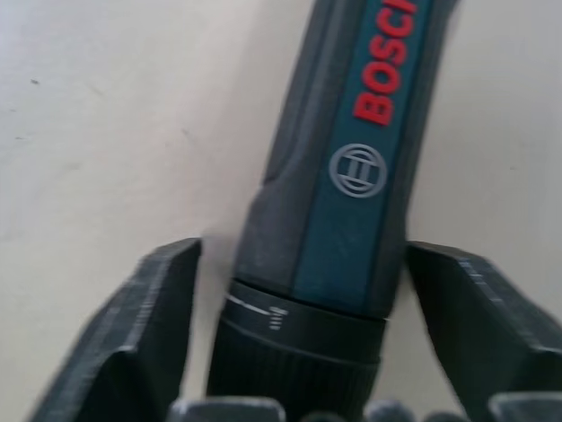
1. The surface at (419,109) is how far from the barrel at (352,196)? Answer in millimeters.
Around 27 mm, point to point.
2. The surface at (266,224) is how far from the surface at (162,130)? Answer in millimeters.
Around 49 mm, point to point.
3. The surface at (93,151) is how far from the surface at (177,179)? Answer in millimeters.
Around 27 mm, point to point.
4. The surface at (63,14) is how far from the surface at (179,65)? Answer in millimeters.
Around 43 mm, point to point.
